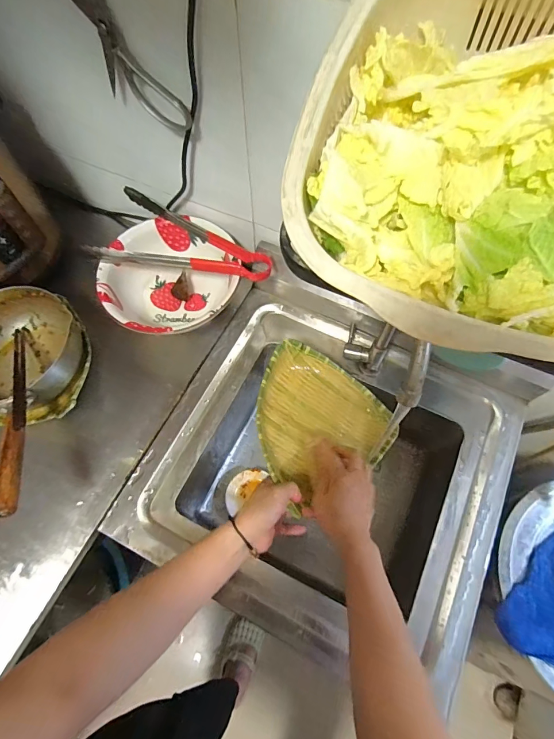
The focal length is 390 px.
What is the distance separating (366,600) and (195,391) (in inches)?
14.95

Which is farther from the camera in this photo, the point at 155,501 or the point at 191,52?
the point at 155,501

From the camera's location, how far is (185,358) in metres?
0.650

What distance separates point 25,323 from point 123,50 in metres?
0.435

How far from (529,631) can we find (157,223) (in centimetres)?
83.2

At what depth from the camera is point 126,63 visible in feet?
1.507

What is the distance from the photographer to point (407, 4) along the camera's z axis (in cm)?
28.2

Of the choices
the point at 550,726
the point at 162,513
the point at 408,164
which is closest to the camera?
the point at 408,164

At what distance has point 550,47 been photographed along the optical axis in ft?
0.841

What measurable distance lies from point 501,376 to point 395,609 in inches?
15.88

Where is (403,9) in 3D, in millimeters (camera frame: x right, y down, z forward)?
(93, -265, 283)

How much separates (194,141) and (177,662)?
129.2 centimetres

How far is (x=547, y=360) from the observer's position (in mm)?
228

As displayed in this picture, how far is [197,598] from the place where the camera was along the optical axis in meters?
0.393

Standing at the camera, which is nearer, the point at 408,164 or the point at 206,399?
the point at 408,164

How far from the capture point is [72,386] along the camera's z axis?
602 millimetres

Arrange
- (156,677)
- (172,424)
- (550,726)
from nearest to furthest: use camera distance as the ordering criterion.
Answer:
1. (172,424)
2. (550,726)
3. (156,677)

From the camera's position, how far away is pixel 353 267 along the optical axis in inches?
10.79

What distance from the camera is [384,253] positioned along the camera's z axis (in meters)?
0.271

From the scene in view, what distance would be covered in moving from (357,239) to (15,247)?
588mm

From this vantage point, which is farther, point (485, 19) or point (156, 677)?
point (156, 677)

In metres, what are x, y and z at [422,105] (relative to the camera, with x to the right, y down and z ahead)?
(0.105, -0.189, 0.277)

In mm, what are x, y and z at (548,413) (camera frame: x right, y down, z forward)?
(471, 76, 669)
